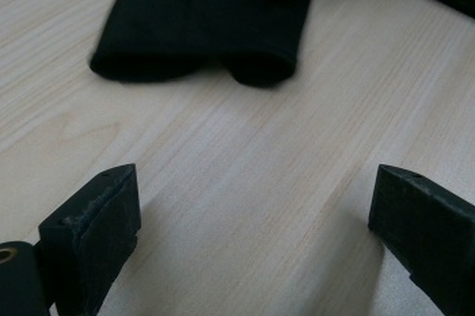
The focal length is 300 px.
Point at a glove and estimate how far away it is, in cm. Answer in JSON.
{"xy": [200, 41], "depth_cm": 14.1}
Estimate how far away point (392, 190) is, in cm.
8.2
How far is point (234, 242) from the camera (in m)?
0.103
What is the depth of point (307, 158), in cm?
11.8
